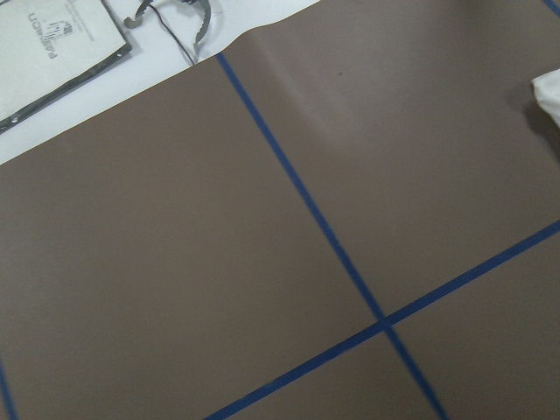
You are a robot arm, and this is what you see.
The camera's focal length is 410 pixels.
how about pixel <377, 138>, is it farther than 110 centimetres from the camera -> No.
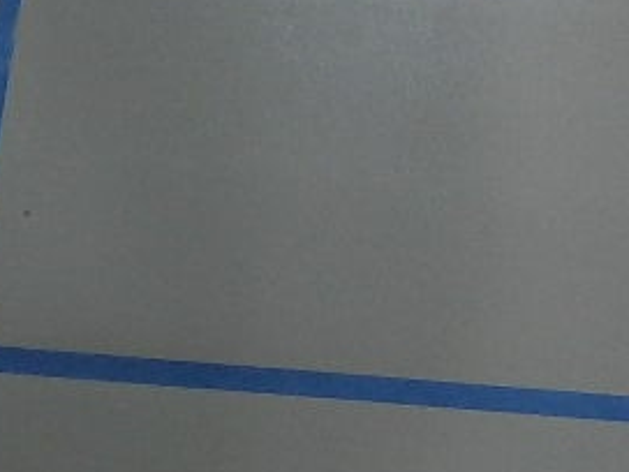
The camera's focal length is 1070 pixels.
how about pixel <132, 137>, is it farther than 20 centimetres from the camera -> Yes.
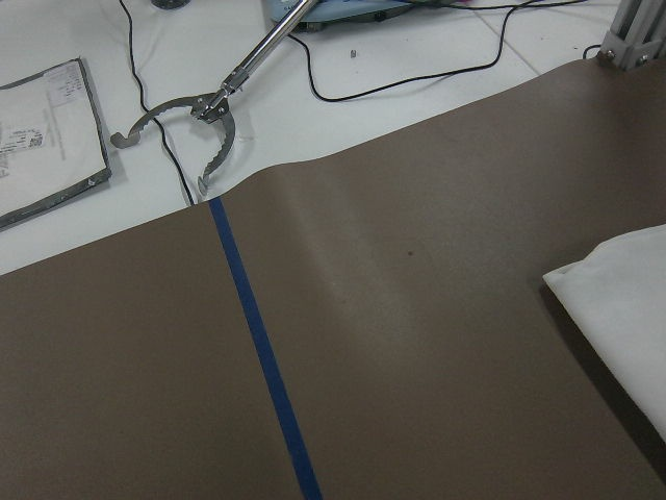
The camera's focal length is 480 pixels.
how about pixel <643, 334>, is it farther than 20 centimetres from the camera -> Yes.
